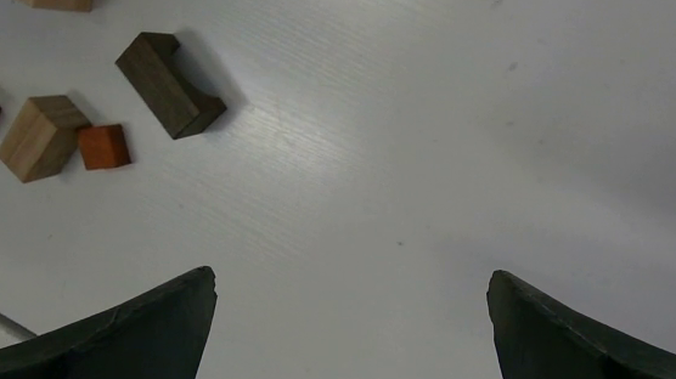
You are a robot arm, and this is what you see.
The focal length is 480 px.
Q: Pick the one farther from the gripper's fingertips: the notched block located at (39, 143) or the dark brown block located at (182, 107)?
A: the notched block
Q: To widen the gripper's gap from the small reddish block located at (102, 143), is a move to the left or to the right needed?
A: right
